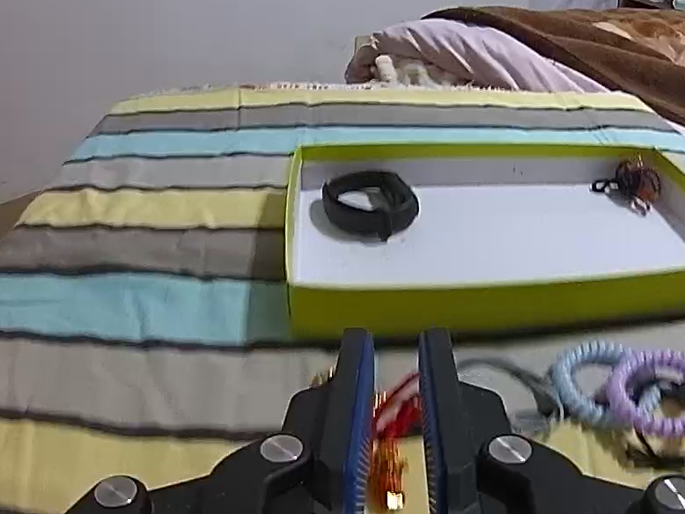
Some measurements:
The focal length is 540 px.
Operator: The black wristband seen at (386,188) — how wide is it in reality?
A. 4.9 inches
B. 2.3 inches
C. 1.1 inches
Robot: B
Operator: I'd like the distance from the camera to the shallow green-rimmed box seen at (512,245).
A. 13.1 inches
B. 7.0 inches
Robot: A
